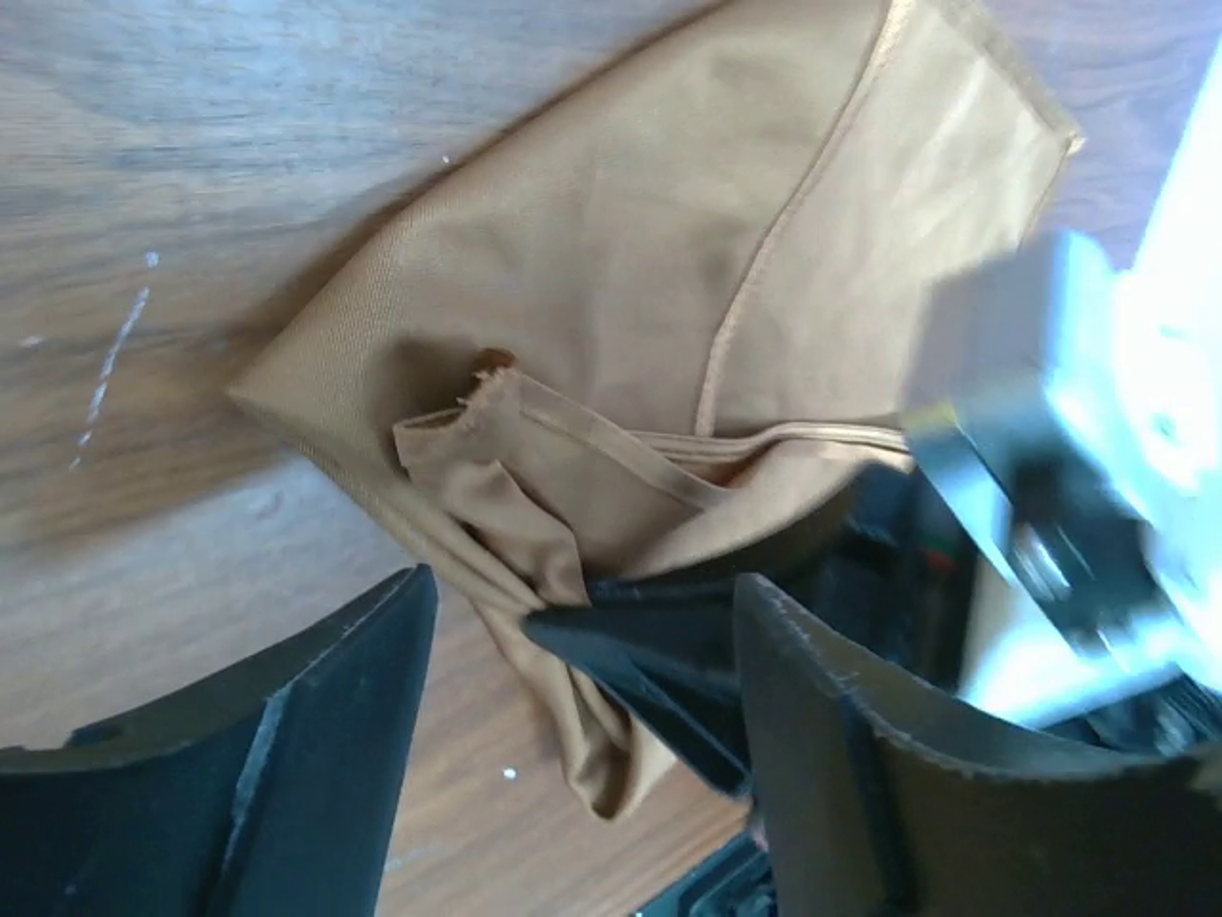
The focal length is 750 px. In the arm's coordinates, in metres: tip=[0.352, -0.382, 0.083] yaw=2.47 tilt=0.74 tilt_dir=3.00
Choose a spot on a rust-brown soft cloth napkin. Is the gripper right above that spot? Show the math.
Rust-brown soft cloth napkin: at (690, 262)
Going straight down, the gripper lands at: (459, 485)
Offset right in the picture ≈ 0.087 m
Offset up in the picture ≈ 0.040 m
Picture right, in the arm's axes = (cos(yaw), sin(yaw)) = (cos(2.47), sin(2.47)) = (-0.783, 0.622)
Picture up, in the arm's axes = (-sin(yaw), cos(yaw)) = (-0.622, -0.783)
Move = offset right × picture right + offset up × picture up = 0.087 × (-0.783, 0.622) + 0.040 × (-0.622, -0.783) = (-0.093, 0.023) m
New position = tip + move = (0.352, -0.382) + (-0.093, 0.023) = (0.259, -0.359) m
Length of the move = √((-0.093)² + 0.023²) = 0.096 m
Lined up (within 0.02 m)? 0.096 ≥ 0.02, so no
